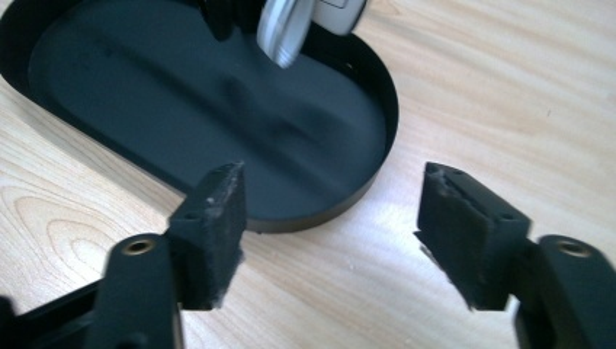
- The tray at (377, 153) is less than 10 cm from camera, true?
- no
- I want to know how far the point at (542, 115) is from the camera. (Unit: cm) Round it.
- 23 cm
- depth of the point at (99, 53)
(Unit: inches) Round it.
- 10 in
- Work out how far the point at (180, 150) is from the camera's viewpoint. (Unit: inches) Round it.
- 8 in
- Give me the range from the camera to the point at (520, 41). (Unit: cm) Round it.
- 26 cm
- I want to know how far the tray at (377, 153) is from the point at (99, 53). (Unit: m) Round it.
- 0.23 m
